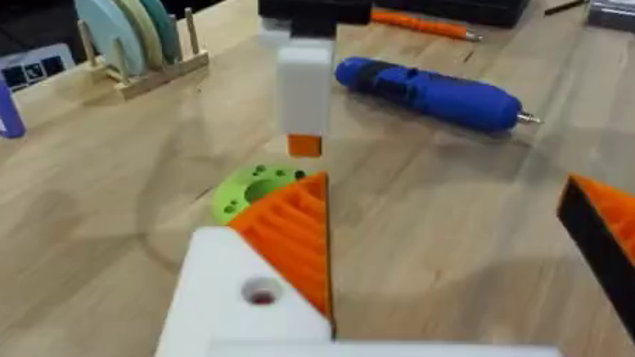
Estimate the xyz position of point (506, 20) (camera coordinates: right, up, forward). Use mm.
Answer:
(274, 230, 734)

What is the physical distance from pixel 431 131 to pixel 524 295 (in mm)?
216

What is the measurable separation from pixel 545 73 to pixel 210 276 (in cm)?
60.3

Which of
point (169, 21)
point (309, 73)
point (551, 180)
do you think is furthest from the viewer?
point (169, 21)

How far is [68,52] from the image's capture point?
1512 mm

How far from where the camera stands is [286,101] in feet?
1.08

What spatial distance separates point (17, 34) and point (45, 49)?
3.15 inches

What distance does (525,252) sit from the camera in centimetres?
39.4

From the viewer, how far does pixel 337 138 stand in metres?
0.52

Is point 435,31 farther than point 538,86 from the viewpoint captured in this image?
Yes

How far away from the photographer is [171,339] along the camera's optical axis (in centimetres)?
12.0

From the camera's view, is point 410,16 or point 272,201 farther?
point 410,16

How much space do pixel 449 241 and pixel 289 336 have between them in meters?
0.30

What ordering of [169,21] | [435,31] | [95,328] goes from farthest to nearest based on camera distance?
[435,31] > [169,21] > [95,328]

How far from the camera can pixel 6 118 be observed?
52.0 cm

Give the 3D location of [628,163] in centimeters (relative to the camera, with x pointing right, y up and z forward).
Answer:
(29.6, 1.4, 48.2)

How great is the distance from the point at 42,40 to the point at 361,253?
142.5 cm

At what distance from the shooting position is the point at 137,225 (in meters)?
0.42

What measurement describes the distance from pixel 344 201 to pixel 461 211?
0.10m

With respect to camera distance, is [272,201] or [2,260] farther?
[2,260]

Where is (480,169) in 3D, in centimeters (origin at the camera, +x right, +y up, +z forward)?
(15.3, 0.9, 47.7)

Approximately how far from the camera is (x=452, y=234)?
41.0 centimetres

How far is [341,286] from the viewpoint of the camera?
37.1 cm
